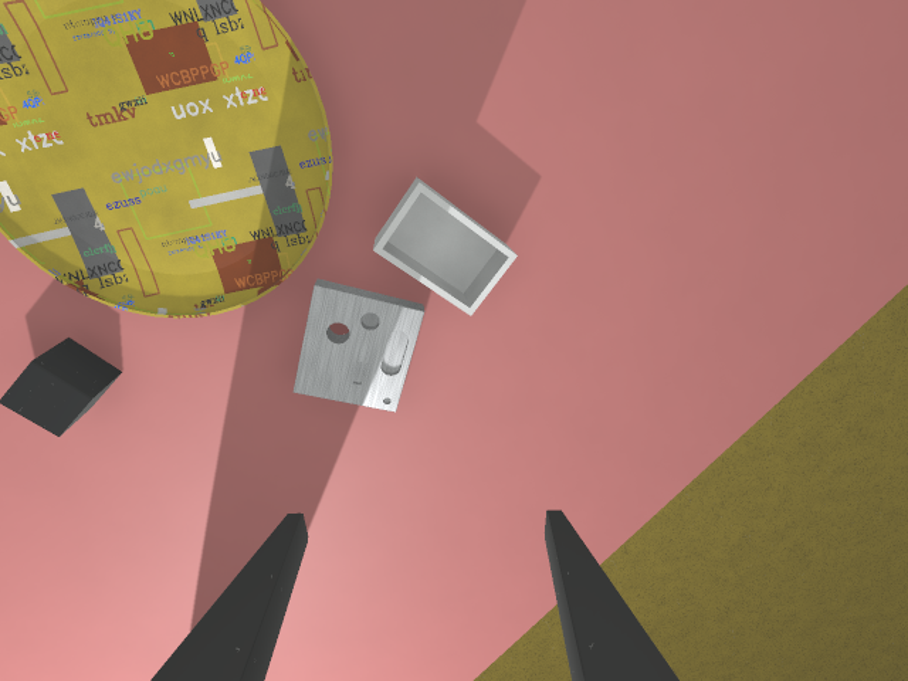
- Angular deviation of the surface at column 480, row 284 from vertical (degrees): 3
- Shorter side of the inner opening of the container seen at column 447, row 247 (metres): 0.048
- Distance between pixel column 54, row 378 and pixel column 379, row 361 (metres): 0.236
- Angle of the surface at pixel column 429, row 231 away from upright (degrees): 90
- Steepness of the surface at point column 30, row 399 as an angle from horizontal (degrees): 0
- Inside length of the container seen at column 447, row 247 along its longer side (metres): 0.080
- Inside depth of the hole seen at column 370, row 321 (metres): 0.008
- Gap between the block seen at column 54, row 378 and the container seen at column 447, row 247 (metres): 0.240
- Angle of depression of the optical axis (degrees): 66
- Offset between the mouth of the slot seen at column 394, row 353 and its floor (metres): 0.005
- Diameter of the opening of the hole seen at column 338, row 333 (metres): 0.019
